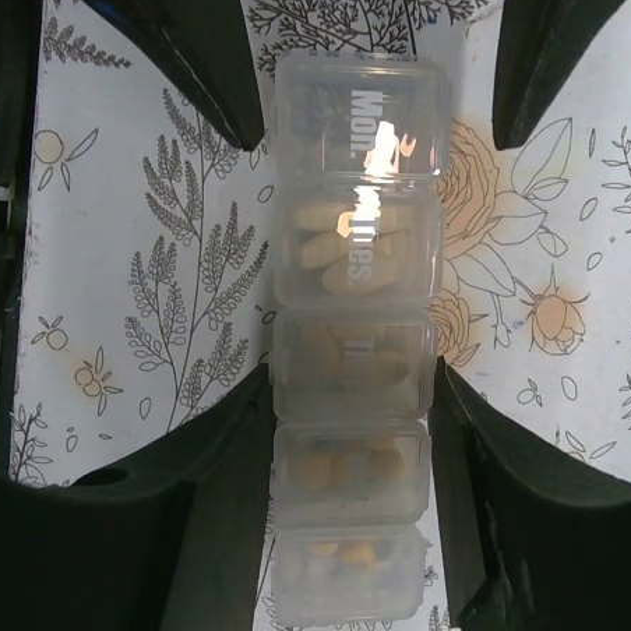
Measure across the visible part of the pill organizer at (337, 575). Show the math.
Real size: about 4.1 cm
Opposite edges: (272, 579), (423, 572)
Size in the image = sqrt((423 - 272)^2 + (579 - 572)^2) = 151 px
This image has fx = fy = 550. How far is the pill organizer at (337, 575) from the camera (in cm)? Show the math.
Distance from the camera = focal length * real size / size in the image = 550 * 4.1 / 151 = 14.9 cm
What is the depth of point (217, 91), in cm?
10.1
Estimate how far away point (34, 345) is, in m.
0.15
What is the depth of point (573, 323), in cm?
16.5
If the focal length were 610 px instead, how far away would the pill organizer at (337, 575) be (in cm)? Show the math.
Distance from the camera = focal length * real size / size in the image = 610 * 4.1 / 151 = 16.6 cm
